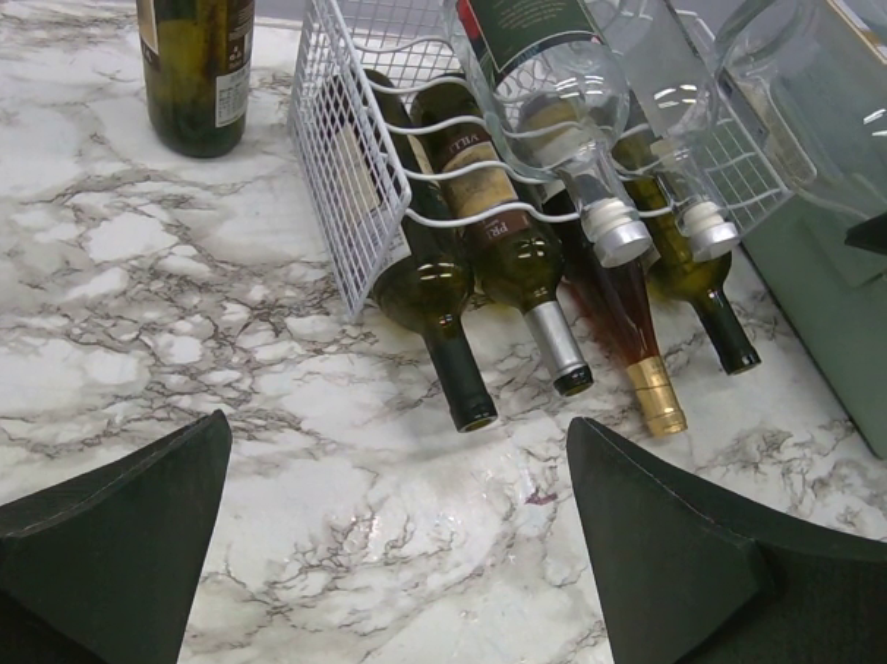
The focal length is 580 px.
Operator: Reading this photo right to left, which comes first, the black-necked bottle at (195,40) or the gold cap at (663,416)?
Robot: the gold cap
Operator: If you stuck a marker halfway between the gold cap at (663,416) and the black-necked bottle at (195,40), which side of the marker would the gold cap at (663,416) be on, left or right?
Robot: right
